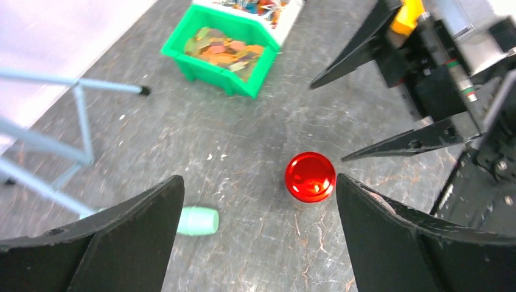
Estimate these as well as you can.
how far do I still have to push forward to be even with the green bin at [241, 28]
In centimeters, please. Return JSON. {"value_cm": 39.9}
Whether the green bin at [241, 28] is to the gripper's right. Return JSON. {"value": false}
